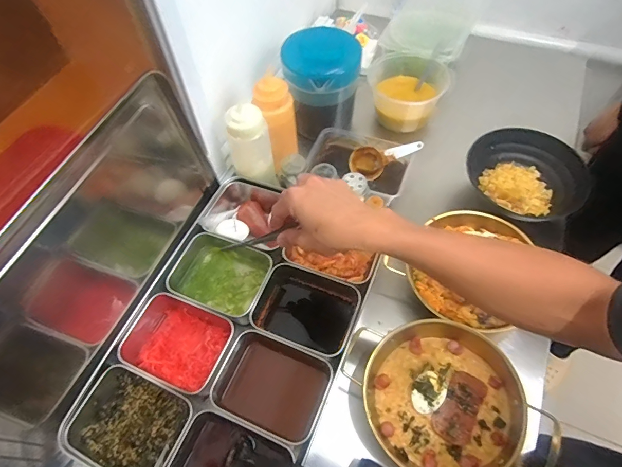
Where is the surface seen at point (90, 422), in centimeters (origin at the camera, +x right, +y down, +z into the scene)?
(-27.7, 23.7, 50.7)

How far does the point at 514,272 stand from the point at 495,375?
0.710 ft

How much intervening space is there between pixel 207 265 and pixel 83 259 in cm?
18.0

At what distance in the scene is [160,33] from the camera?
0.457 m

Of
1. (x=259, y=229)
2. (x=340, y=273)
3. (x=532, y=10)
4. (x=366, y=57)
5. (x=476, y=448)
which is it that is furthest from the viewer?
(x=532, y=10)

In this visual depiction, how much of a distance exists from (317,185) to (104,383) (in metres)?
0.392

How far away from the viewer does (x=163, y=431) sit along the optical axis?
497 mm

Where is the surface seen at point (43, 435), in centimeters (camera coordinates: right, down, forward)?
(-32.3, 24.5, 48.8)

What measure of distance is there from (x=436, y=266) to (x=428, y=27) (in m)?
0.661

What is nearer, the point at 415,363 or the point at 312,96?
the point at 415,363

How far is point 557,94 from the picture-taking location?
0.842m

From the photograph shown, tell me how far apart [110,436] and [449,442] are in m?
0.411

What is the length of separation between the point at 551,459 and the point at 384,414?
0.185 metres

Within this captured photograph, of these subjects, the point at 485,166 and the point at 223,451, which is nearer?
the point at 223,451

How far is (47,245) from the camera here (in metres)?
0.581

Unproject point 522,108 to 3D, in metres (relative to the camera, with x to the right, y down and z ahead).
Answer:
(0.445, -0.263, 0.851)

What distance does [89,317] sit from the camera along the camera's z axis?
598mm

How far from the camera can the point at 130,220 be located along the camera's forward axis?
0.651 metres

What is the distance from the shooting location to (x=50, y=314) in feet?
1.885

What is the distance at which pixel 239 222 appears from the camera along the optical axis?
25.24 inches

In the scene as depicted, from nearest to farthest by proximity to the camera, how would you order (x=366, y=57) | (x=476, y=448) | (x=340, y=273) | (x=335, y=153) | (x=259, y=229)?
(x=476, y=448), (x=340, y=273), (x=259, y=229), (x=335, y=153), (x=366, y=57)

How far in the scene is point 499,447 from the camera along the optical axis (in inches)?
18.59

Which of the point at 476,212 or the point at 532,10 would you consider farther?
the point at 532,10
